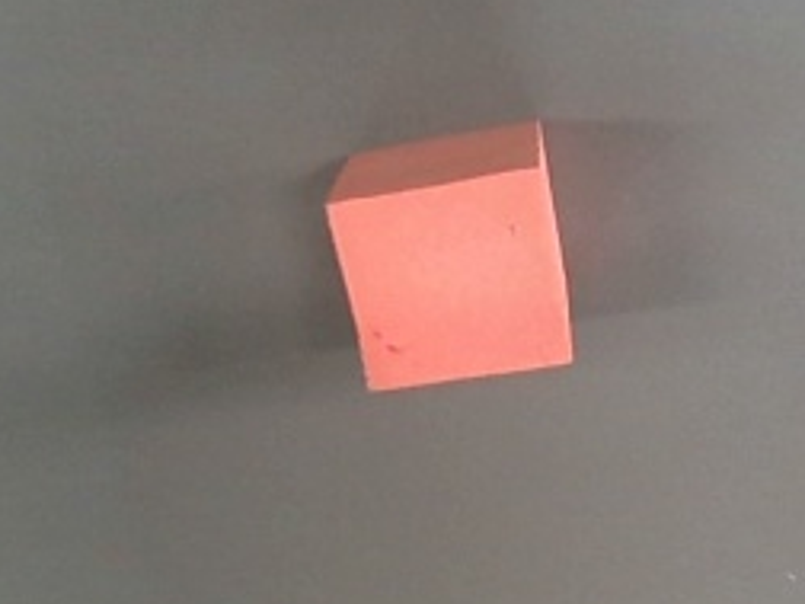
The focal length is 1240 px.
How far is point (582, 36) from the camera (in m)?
0.388
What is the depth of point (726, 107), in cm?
39.7
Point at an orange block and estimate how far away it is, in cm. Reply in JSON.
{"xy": [442, 225], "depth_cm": 35.1}
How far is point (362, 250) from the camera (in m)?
0.354
